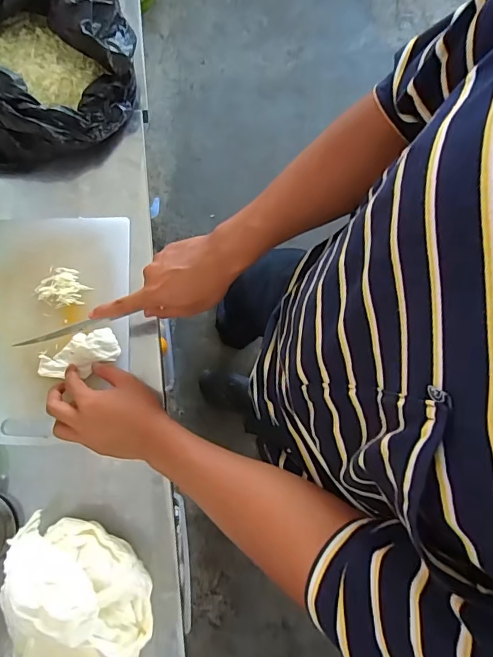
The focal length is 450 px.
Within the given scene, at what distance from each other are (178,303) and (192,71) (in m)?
1.35

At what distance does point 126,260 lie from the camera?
1.989ft

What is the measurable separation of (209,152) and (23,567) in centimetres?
135.1

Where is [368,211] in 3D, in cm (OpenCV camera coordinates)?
(7.9, -8.6, 32.7)

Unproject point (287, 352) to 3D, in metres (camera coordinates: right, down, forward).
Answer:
(0.030, 0.017, 0.440)

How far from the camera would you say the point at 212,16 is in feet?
4.92

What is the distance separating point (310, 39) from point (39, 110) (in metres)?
1.38

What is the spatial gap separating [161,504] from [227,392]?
0.68 m

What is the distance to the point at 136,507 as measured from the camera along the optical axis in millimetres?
632

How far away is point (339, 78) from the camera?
1.57m

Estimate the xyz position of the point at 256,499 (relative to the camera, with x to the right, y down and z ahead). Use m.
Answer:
(-0.001, 0.150, 0.434)

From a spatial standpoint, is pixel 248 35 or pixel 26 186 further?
pixel 248 35

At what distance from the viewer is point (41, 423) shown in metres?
0.55

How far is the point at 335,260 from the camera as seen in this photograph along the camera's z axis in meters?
0.36

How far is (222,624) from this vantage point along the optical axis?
1299 mm

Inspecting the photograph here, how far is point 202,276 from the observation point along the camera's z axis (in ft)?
1.56

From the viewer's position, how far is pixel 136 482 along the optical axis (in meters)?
0.64

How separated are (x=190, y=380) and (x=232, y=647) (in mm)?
716

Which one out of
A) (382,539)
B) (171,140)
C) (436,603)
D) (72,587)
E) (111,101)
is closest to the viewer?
(436,603)

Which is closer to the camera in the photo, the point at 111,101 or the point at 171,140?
the point at 111,101

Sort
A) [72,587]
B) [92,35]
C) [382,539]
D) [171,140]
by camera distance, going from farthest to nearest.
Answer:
[171,140] > [92,35] > [72,587] > [382,539]

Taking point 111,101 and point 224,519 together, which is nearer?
point 224,519

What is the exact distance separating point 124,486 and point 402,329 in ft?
1.58
